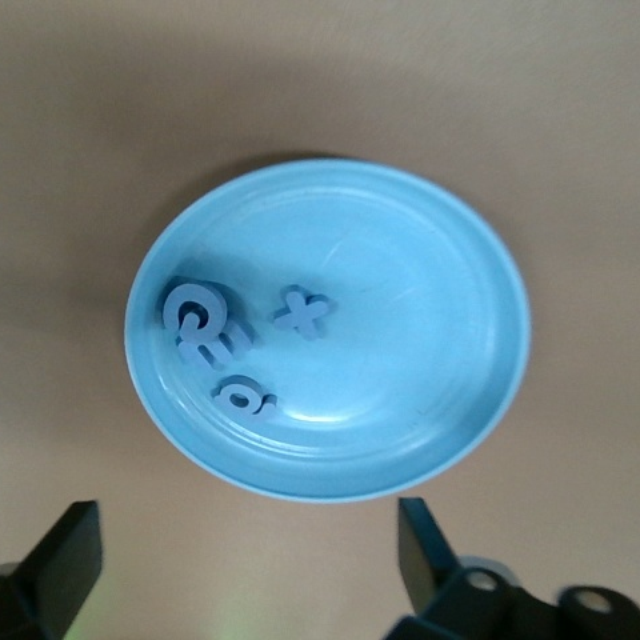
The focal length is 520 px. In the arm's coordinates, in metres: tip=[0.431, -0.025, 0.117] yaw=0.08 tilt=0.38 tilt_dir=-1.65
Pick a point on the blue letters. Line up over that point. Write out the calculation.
Blue letters: pixel (234, 347)
Spot straight below the gripper: (273, 332)
Error right in the picture ~ -0.021 m
Error up in the picture ~ -0.007 m
Picture right, in the arm's axes = (cos(yaw), sin(yaw)) = (cos(0.08), sin(0.08)) = (0.997, 0.080)
Picture up, in the arm's axes = (-sin(yaw), cos(yaw)) = (-0.080, 0.997)
Move = error right * picture right + error up * picture up = -0.021 * (0.997, 0.080) + (-0.007) * (-0.080, 0.997) = (-0.020, -0.009) m
Goal = tip + move = (0.431, -0.025) + (-0.020, -0.009) = (0.411, -0.034) m
Length of the move = sqrt((-0.020)**2 + (-0.009)**2) = 0.022 m
Lined up before moving (within 0.02 m)? 0.022 >= 0.02, so no
